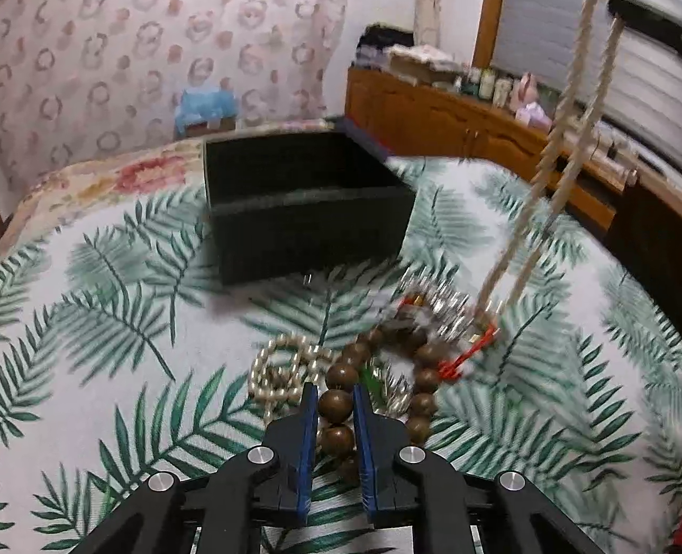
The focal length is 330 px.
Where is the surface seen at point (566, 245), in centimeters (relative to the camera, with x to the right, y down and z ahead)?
(25.1, -4.2, 29.9)

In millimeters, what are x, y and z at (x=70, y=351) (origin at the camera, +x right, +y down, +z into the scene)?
(-167, 40, 145)

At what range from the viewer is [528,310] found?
21.3cm

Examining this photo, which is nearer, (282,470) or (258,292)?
(282,470)

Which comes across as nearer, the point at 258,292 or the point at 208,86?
the point at 258,292

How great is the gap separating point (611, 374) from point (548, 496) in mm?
123

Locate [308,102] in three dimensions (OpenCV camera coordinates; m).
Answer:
(-0.212, -1.195, 1.989)

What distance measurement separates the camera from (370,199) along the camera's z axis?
0.627ft

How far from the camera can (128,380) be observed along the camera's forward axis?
140 millimetres

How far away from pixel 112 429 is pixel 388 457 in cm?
13.6

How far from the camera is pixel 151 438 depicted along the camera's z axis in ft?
0.394

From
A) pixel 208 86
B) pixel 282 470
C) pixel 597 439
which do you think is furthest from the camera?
pixel 208 86

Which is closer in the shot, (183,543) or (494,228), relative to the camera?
(183,543)

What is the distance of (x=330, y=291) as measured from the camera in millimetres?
205

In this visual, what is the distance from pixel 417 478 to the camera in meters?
0.067

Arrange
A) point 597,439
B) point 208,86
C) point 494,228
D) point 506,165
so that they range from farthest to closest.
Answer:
point 208,86
point 506,165
point 494,228
point 597,439

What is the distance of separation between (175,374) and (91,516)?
90mm

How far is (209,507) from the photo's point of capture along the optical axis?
53 millimetres

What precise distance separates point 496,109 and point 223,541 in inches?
68.78

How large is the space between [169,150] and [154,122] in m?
0.802

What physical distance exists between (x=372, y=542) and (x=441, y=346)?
11.2 cm

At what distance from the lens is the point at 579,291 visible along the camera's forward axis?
241 millimetres

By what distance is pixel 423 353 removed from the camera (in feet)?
0.513
